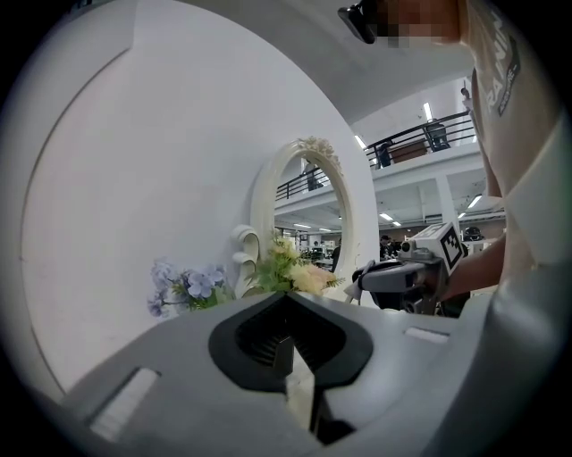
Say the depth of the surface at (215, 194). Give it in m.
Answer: Approximately 0.310 metres.
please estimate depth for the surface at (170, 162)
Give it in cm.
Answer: Roughly 24.8 centimetres from the viewpoint.
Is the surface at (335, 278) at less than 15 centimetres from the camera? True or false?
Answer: false
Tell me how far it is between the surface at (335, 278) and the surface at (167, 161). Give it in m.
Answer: 0.509 metres
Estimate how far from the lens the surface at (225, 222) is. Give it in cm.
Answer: Roughly 31.7 centimetres from the viewpoint.
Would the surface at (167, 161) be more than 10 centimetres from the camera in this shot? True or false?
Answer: true
